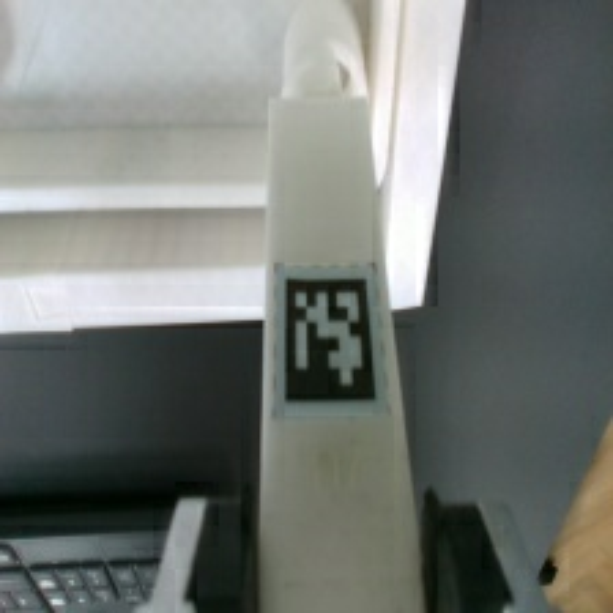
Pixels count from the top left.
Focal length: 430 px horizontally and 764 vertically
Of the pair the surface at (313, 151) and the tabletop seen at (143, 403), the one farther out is the tabletop seen at (143, 403).
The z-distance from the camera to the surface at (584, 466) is three hundred twenty-eight millimetres.
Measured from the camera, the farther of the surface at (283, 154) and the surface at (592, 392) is the surface at (592, 392).
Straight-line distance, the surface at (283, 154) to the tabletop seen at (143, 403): two hundred eighteen millimetres.
